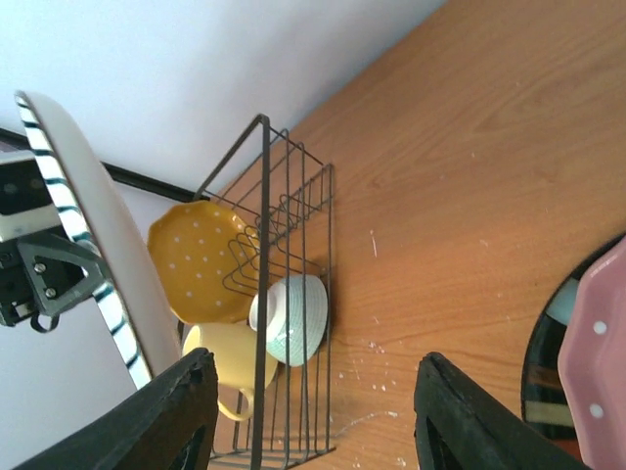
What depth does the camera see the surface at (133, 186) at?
95.7 cm.
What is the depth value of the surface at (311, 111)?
66.8 cm.
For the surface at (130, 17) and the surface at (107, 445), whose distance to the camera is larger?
The surface at (130, 17).
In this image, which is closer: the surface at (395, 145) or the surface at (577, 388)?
The surface at (577, 388).
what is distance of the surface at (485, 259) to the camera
31.0 cm.
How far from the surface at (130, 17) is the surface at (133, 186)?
51.3 cm.
